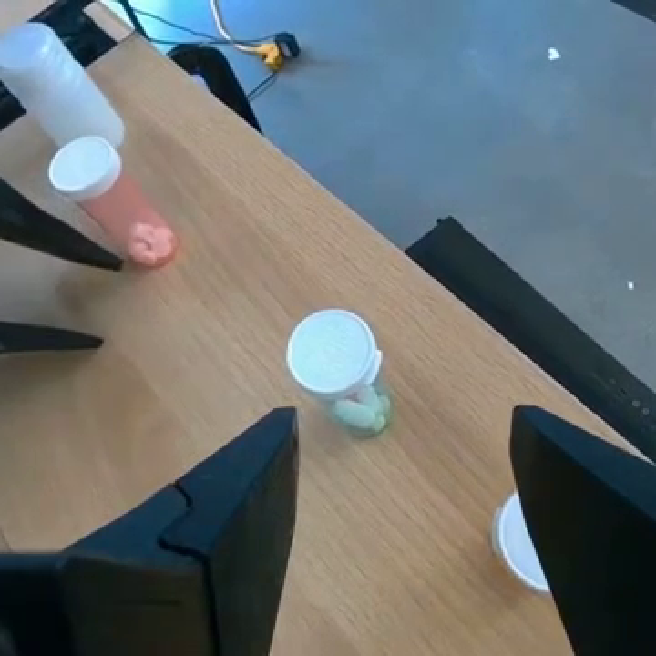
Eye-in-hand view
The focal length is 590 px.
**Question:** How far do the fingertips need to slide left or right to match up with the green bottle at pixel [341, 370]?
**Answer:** left by 0.016 m

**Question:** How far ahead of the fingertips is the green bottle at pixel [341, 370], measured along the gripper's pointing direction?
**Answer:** around 0.060 m

